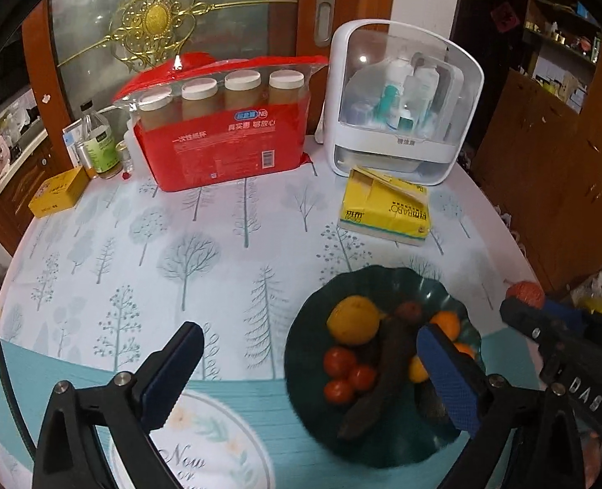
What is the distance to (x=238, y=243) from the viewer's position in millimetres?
356

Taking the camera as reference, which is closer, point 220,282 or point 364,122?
point 220,282

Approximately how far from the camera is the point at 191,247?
34.9cm

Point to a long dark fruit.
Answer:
(382, 370)

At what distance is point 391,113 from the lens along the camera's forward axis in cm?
36.8

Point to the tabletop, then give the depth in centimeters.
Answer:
[209, 270], 32.6 centimeters

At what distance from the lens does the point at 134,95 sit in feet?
0.87

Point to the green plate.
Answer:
[432,284]

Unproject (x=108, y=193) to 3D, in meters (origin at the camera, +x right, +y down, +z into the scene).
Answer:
(-0.413, -0.113, 0.428)

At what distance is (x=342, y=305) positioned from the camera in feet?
0.83

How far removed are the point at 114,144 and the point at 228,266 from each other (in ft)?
1.39

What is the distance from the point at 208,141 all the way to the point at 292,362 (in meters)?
0.33

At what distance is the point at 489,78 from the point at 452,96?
187.1cm

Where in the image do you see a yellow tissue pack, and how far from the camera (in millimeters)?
[386,210], 336 millimeters

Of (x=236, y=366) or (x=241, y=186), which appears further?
(x=241, y=186)

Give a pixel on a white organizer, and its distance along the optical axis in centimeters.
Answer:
[405, 100], 37.1 centimeters

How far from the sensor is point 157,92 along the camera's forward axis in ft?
0.92

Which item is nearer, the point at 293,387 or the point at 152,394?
the point at 152,394

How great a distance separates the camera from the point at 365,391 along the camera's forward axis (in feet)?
0.69

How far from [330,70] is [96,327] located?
1.687ft

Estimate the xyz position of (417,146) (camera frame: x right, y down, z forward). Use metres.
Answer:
(0.191, -0.163, 0.372)

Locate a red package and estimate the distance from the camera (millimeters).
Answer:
(222, 137), 359 millimeters

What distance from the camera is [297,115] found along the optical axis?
372 mm
